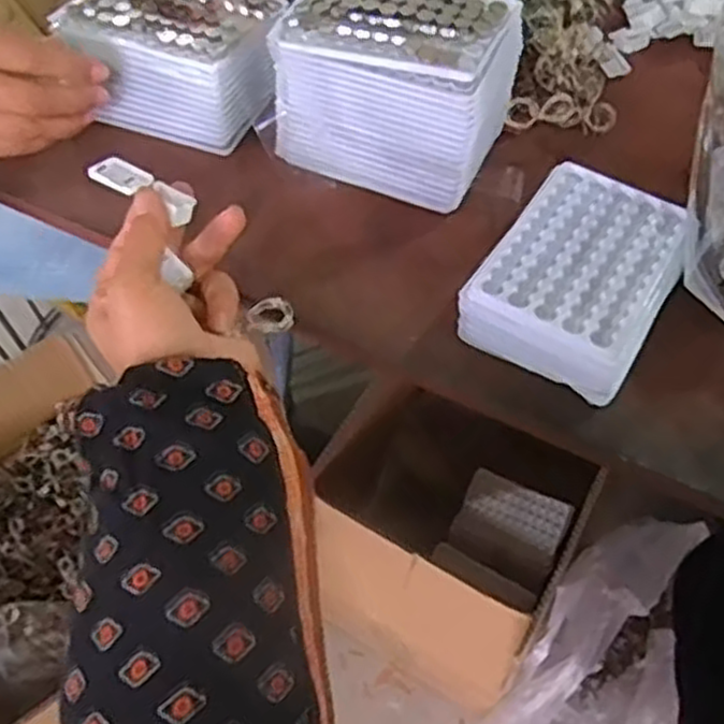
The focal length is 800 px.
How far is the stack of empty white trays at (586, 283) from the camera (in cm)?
45.7
